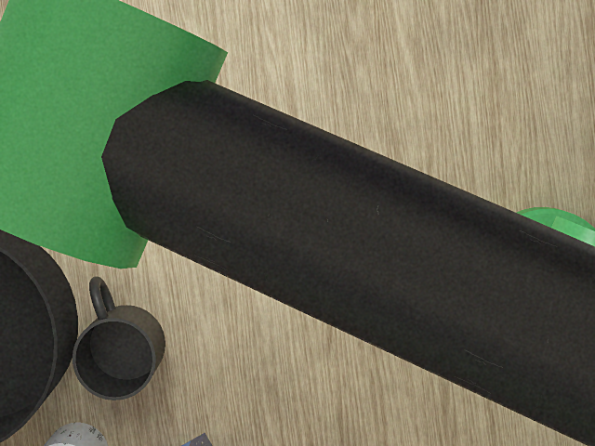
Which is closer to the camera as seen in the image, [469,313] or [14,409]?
[469,313]

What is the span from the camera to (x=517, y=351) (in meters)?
0.44

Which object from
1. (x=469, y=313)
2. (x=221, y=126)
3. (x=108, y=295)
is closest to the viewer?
(x=469, y=313)

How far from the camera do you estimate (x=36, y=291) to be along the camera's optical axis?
1139 millimetres

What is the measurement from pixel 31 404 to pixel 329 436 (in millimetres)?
291

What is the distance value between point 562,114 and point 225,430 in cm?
44.6

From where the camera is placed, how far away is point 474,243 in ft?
1.48

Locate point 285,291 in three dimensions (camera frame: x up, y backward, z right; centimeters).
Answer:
(-2.7, -47.5, -0.5)

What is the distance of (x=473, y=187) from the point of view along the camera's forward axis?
44.71 inches

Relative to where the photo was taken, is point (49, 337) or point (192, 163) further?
point (49, 337)

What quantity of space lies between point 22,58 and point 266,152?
4.17 inches

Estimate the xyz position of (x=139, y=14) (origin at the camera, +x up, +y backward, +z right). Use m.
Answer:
(0.083, -0.470, -0.063)

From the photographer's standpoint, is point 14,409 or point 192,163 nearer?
point 192,163

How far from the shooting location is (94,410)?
1.15 meters

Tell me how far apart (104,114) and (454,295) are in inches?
6.15

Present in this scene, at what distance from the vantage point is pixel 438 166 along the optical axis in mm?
1134

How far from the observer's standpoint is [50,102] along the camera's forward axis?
472mm

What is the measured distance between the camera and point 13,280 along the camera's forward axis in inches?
44.82

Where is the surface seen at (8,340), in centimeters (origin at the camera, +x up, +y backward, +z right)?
(-11.3, -114.3, -27.8)

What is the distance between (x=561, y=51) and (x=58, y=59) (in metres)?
0.75

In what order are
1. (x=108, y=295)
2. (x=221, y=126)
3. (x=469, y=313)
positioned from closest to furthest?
(x=469, y=313) < (x=221, y=126) < (x=108, y=295)

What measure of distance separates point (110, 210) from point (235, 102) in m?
0.07

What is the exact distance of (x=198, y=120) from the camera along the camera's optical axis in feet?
1.56
